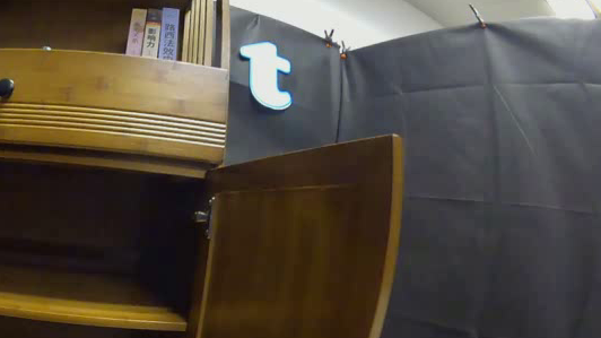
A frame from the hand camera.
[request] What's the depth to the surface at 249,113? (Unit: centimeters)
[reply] 114 cm, roughly.
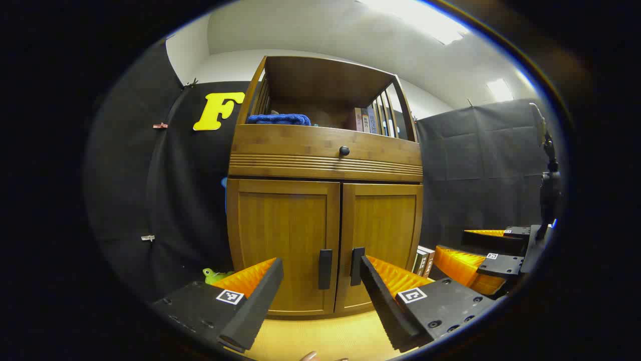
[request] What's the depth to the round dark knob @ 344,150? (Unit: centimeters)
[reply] 39 cm, roughly.
